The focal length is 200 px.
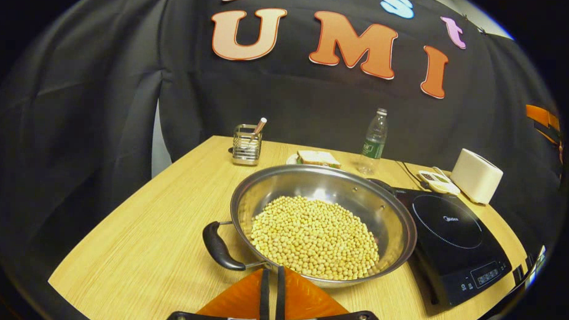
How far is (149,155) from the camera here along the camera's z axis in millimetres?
694

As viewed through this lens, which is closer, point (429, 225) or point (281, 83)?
point (429, 225)

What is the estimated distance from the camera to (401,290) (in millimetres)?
178

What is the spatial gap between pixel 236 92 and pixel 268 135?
0.248 meters

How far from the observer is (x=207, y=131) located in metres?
0.839

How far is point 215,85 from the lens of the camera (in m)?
0.734

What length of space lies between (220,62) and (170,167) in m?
0.539

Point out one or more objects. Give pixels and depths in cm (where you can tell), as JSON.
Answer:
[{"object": "black induction cooktop", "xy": [455, 234]}, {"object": "wire utensil holder", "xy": [247, 144]}, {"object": "small divided dish", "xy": [437, 180], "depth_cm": 53.1}, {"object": "wooden table", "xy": [148, 246], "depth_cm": 20.5}, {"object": "wide steel pot", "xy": [391, 212], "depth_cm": 27.5}, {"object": "white toaster", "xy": [477, 175]}]

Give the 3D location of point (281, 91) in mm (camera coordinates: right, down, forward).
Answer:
(-8, -309, 733)

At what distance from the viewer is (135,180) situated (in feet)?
2.086

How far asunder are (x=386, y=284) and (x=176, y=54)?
1055 mm

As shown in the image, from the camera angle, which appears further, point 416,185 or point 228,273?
point 416,185

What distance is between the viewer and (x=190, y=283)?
0.171m

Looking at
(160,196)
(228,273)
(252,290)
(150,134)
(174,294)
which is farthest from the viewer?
(150,134)

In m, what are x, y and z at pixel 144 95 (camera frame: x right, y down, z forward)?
(-0.561, -0.317, 0.611)

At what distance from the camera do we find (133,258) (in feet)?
0.571

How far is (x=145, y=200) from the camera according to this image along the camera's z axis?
300 millimetres

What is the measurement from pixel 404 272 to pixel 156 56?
43.18 inches
